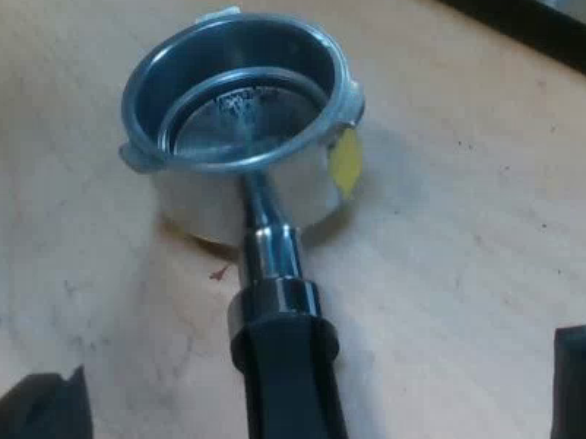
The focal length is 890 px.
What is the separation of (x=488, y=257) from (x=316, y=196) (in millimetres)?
52

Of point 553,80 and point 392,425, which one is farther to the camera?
point 553,80

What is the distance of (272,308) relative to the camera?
208 mm

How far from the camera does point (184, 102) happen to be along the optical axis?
25.0 cm

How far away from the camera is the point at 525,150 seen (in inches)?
10.26

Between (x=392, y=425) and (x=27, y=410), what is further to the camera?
(x=392, y=425)

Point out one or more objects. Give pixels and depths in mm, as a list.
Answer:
- dark handle [290, 433]: 189 mm

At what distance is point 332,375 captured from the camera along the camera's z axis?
0.201 m

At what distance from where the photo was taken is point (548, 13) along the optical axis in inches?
10.33

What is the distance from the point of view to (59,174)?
0.268 metres

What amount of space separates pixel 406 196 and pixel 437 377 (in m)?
0.057

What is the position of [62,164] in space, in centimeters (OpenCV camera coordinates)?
(-7.0, -1.7, 27.0)

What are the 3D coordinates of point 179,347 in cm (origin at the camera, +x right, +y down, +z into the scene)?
(-2.9, 3.3, 23.1)

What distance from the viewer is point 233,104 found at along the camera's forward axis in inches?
9.95

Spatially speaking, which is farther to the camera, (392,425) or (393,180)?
(393,180)

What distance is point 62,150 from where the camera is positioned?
0.273 meters

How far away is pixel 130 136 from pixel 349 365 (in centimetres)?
7.9
